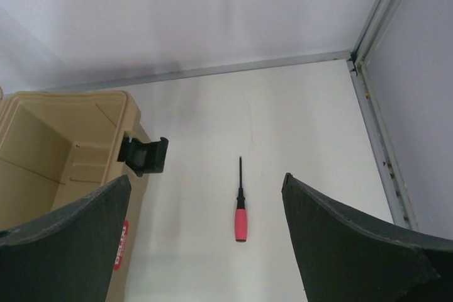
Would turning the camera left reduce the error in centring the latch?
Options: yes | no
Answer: yes
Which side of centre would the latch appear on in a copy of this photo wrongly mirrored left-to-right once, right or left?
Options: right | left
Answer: right
